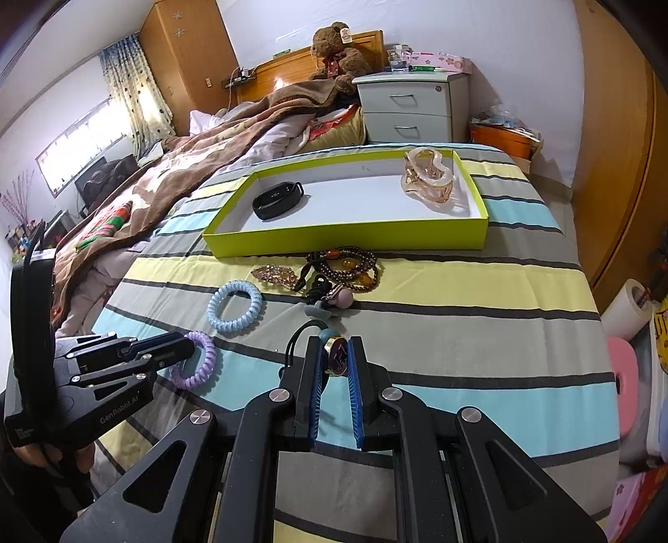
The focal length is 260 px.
pixel <492, 392> vs pixel <356, 150> closest ... pixel <492, 392>
camera-to-pink rhinestone barrette at pixel <278, 276> distance ... 8.9 inches
further back: pixel <154, 105> or the brown blanket at pixel <175, 180> ... pixel <154, 105>
less depth (pixel <341, 490> vs pixel <300, 186>) ... pixel <341, 490>
the white nightstand at pixel <411, 107> depth (from camera) ... 31.2 inches
camera-to-pixel <318, 285> distance ... 7.7 inches
range to pixel <366, 92> ... 33.3 inches
